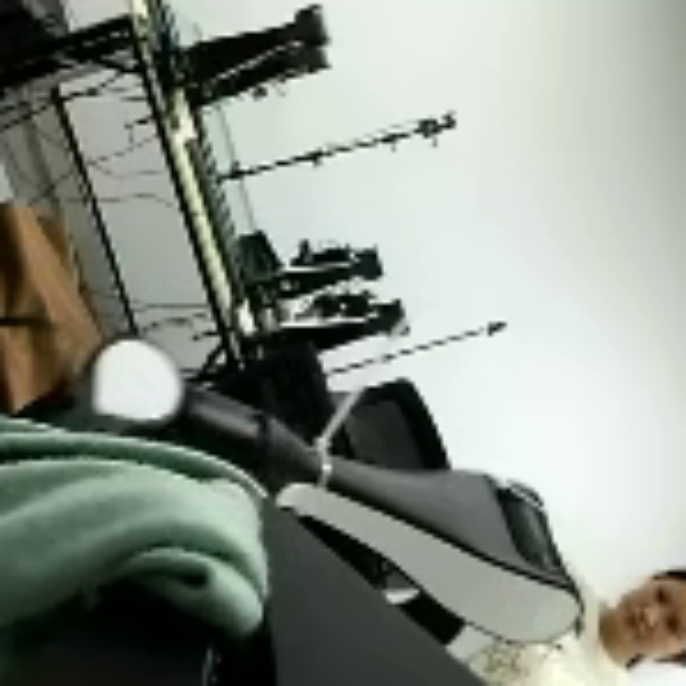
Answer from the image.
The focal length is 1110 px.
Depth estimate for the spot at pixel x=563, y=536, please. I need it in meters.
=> ~4.560 m
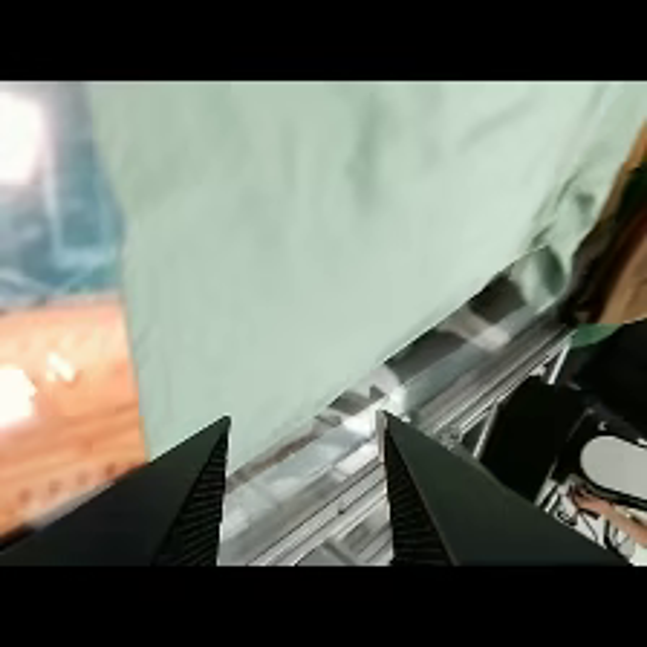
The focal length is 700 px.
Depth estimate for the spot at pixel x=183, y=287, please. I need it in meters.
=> ~0.271 m
